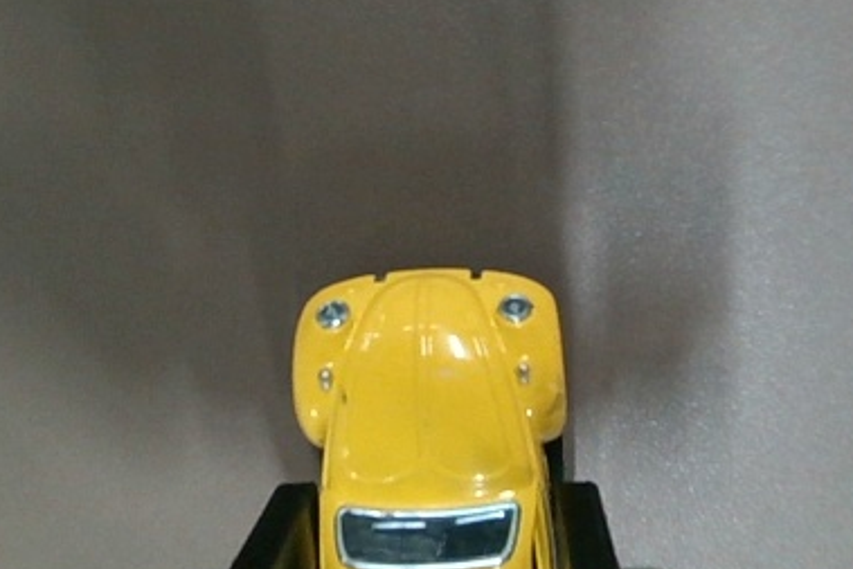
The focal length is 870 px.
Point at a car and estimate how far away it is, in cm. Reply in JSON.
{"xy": [426, 554], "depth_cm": 12.9}
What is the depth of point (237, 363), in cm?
16.8
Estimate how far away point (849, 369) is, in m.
0.166
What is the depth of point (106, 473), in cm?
17.3
